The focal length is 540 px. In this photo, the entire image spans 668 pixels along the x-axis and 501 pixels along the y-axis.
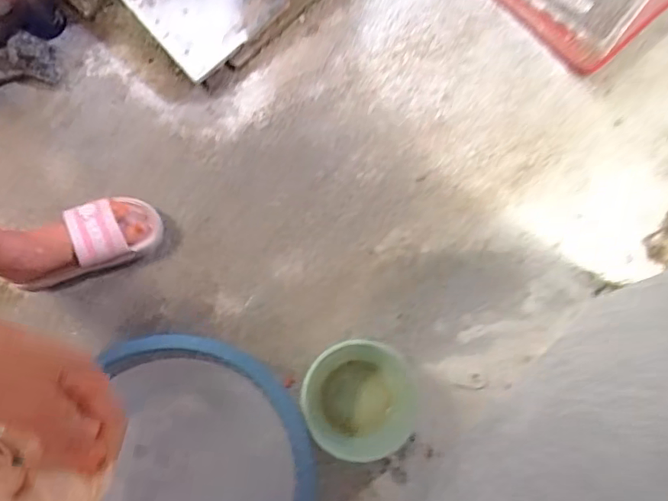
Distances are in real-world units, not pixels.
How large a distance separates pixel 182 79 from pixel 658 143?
77.9cm

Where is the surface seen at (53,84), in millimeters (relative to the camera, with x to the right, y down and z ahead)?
(-461, -273, 889)

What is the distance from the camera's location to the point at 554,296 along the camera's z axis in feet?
2.71

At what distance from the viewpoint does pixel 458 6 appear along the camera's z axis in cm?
91.0

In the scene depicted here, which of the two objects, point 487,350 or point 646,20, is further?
point 646,20

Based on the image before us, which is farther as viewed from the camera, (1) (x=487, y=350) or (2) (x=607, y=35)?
(2) (x=607, y=35)

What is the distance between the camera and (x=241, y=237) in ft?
2.78

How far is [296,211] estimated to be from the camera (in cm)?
84.6

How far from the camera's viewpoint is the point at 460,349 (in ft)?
2.67

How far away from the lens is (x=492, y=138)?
0.87 metres

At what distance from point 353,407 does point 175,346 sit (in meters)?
0.28

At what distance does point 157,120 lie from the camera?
2.876ft

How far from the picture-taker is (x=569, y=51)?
891 millimetres

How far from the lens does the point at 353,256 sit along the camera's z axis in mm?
837

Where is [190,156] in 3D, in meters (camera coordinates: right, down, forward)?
(-0.231, -0.152, 0.872)

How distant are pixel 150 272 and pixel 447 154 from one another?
50.1 cm

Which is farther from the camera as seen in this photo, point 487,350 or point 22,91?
point 22,91

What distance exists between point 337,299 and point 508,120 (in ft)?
1.30

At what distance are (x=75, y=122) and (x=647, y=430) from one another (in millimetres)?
892

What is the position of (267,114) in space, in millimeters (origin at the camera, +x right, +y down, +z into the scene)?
(-108, -221, 881)

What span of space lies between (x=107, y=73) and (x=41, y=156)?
17.4 cm
